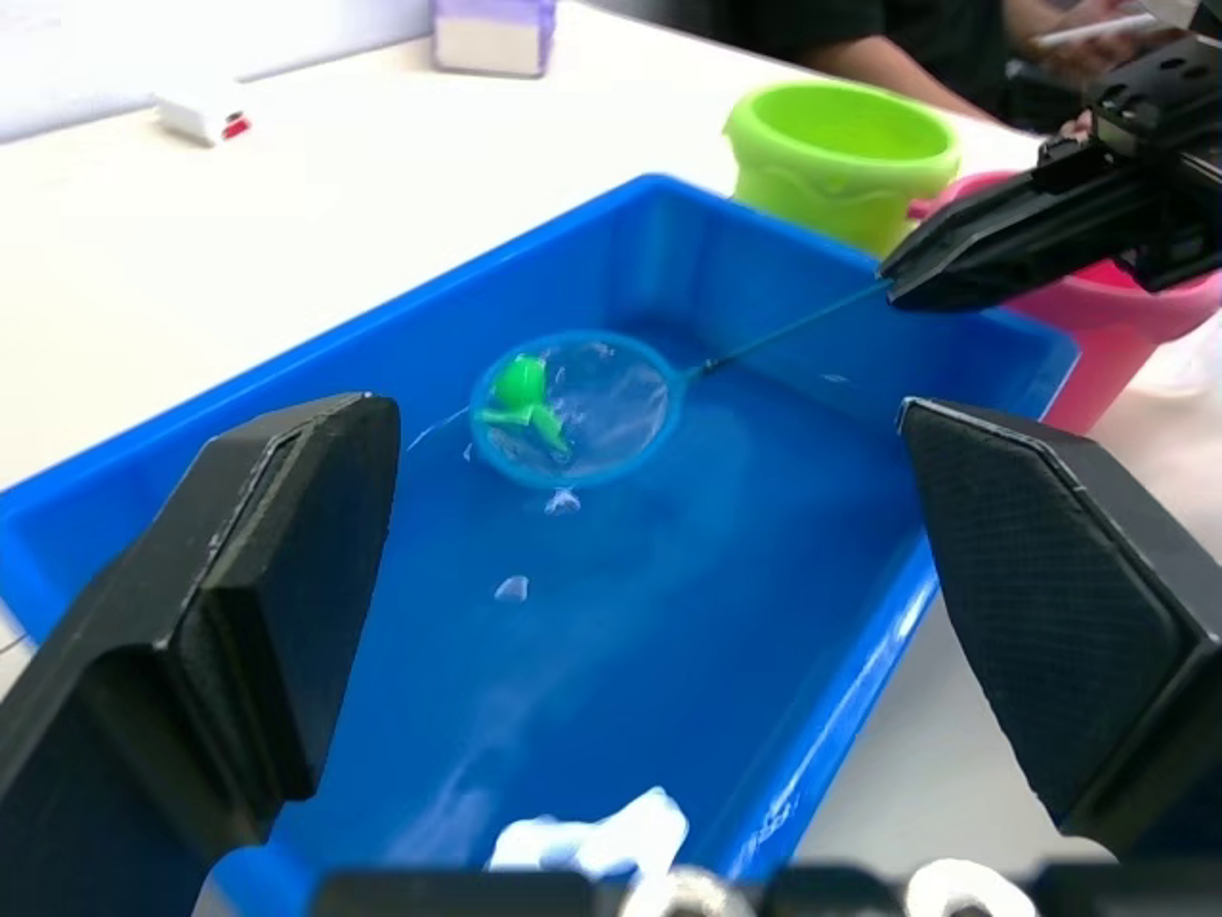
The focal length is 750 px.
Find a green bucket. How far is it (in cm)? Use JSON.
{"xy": [837, 157], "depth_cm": 33.6}
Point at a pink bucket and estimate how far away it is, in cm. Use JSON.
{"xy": [1114, 352], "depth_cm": 27.3}
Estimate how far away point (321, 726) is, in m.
0.070
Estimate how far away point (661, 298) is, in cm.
36.2
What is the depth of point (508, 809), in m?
0.200
